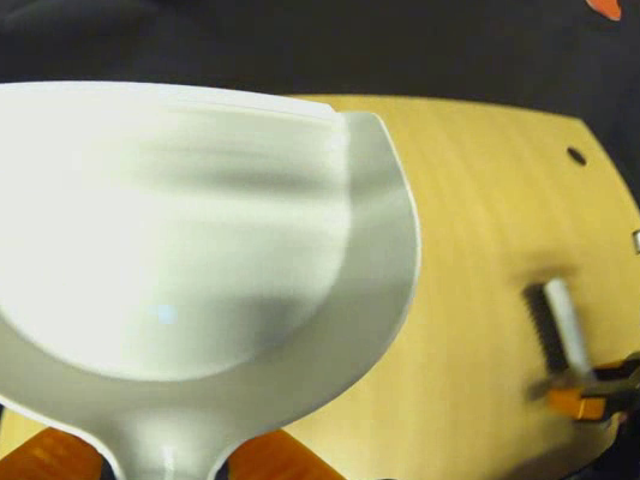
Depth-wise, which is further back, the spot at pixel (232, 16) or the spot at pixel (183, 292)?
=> the spot at pixel (232, 16)
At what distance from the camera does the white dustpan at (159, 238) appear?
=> 0.147 m
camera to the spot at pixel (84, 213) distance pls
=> 0.135 m
